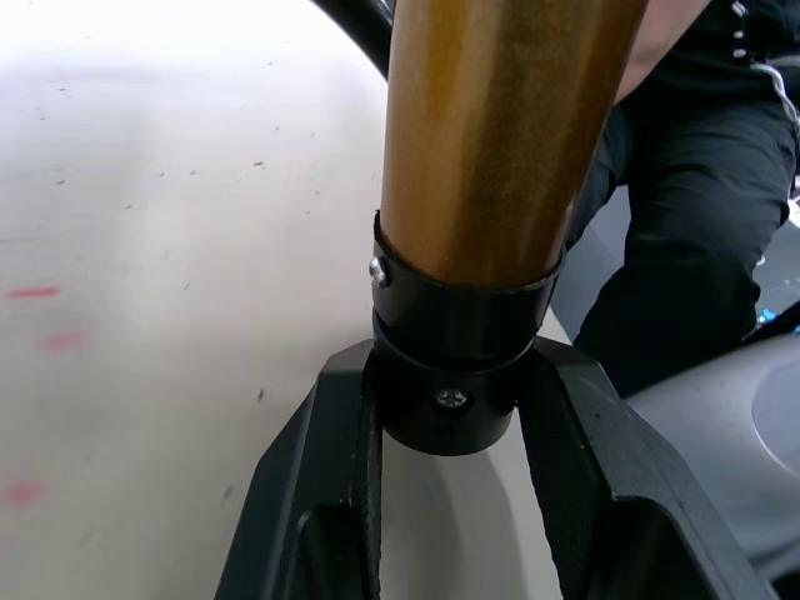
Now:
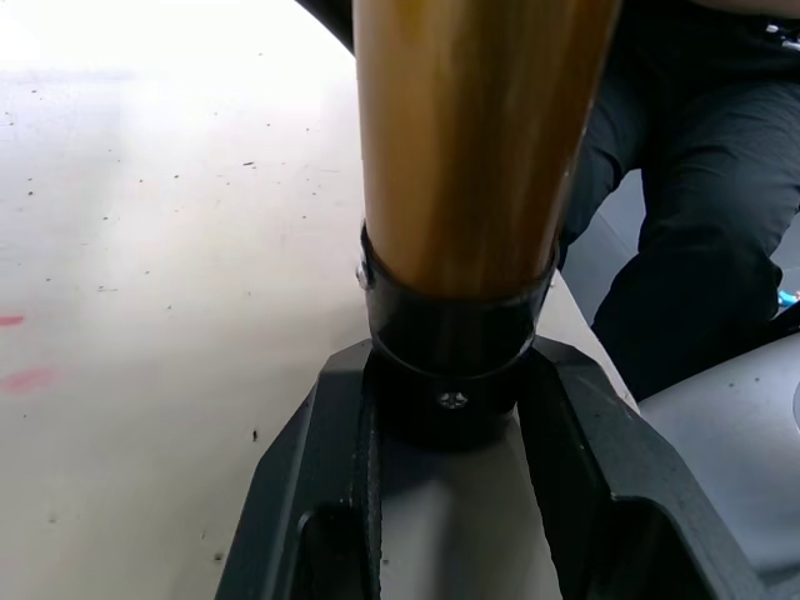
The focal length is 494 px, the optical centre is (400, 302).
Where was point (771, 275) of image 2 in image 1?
[750, 291]
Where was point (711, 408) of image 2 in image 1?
[679, 408]
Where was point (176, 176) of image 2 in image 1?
[193, 173]
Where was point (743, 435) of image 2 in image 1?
[707, 433]
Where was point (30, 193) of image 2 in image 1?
[61, 183]
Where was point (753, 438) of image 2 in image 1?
[715, 436]
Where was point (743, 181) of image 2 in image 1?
[721, 201]
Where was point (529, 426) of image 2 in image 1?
on the gripper
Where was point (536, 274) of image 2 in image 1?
on the gripper
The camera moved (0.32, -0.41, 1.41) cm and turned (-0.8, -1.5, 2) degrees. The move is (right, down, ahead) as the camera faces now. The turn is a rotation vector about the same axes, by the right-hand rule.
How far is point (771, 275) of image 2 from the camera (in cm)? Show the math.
Same point in image 1: (750, 291)
Lens distortion: small
Corrected for the turn = (750, 291) rotated by (0.8, 1.5, -2) degrees = (769, 271)
Disparity in y = 271 − 275 = -4 px, too small to triangulate
Depth ≈ 48.7 cm
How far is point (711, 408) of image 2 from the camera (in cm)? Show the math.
Same point in image 1: (679, 408)
Lens distortion: small
Corrected for the turn = (679, 408) rotated by (0.8, 1.5, -2) degrees = (699, 392)
Disparity in y = 392 − 408 = -16 px
Pixels from centre = 392 − 302 = 90 px
Depth = (focal length × move down − pixels from centre × move ahead) ÷ disparity = (494 × (-0.41) − 90 × 1.41) ÷ (-16) = (-202.54 − 126.9) ÷ (-16) = -329.44 ÷ (-16) = 20.6 cm
